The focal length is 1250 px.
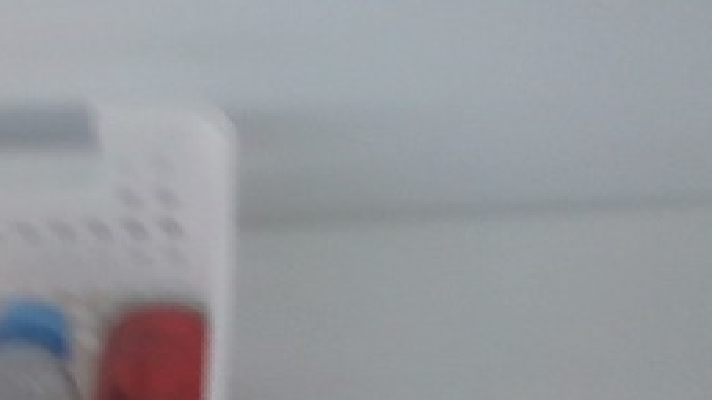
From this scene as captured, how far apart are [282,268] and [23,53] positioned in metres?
0.17

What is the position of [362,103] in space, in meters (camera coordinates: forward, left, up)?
(0.601, -0.003, 0.046)

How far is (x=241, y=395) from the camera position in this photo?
0.57 meters

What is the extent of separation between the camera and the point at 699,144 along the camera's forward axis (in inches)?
25.22

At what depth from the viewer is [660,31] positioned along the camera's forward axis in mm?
587

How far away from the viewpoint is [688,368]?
1.943 feet

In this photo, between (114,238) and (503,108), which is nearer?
(114,238)

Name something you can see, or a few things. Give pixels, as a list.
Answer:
- dustbin (211,280)

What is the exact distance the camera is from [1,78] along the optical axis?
0.57 m

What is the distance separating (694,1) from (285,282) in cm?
23.4

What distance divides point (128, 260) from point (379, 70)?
151 millimetres

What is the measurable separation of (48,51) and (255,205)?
0.457ft

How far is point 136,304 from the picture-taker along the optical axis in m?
0.54

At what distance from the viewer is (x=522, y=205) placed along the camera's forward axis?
66.1cm

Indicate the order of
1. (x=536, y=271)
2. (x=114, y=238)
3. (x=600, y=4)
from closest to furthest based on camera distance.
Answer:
1. (x=114, y=238)
2. (x=600, y=4)
3. (x=536, y=271)

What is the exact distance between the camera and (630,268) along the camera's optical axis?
25.10 inches

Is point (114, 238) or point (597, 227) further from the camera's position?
point (597, 227)

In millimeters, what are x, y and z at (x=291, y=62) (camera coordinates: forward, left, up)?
(577, 30, 63)
